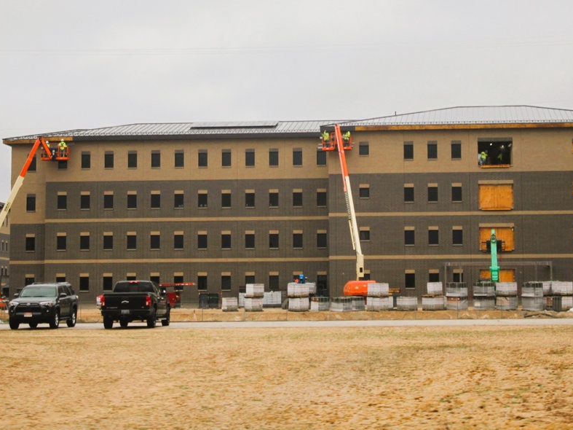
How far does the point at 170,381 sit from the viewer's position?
17.7 meters

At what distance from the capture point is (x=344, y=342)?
27214mm

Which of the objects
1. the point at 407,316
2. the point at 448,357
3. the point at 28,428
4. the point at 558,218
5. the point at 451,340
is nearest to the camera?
the point at 28,428

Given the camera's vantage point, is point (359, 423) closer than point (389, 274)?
Yes

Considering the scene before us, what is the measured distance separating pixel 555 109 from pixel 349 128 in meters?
19.6

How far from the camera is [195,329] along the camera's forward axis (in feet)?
125

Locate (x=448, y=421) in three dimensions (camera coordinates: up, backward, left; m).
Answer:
(-2.82, -12.09, -2.21)

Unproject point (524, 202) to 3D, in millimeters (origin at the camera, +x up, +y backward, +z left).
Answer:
(1042, -72515, -19483)

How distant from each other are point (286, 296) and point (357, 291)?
12106 mm

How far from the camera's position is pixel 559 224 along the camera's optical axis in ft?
237

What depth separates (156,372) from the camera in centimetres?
1919

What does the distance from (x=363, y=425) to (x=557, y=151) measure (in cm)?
6434

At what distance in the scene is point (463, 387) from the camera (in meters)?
14.7

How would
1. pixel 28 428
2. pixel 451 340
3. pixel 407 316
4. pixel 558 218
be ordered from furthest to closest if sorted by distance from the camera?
1. pixel 558 218
2. pixel 407 316
3. pixel 451 340
4. pixel 28 428

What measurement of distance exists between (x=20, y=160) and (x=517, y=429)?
243 feet

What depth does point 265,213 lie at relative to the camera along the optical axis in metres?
77.8

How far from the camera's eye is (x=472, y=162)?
73.3m

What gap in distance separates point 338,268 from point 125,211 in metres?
19.8

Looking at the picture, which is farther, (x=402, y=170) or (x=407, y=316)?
(x=402, y=170)

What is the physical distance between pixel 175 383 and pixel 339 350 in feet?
24.8

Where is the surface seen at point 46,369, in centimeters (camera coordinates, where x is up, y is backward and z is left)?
(-334, -1926, 520)

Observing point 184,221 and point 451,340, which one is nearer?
point 451,340

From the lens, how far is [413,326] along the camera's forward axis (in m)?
39.0
